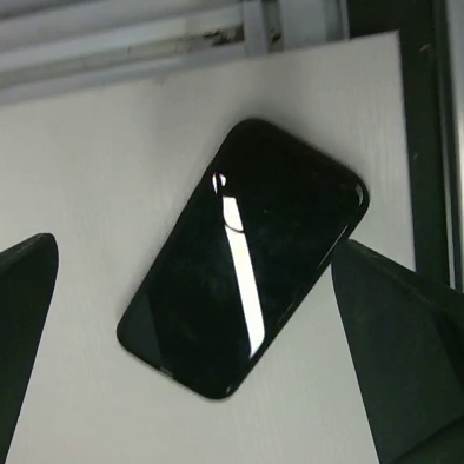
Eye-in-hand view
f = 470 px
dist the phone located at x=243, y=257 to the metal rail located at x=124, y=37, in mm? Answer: Straight line: 130 mm.
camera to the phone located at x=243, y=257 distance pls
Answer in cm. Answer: The camera is 23.8 cm from the phone located at x=243, y=257.
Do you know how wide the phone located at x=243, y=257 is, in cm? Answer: My estimate is 7.5 cm.
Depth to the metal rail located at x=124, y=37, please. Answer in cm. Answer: I'd estimate 24.1 cm.
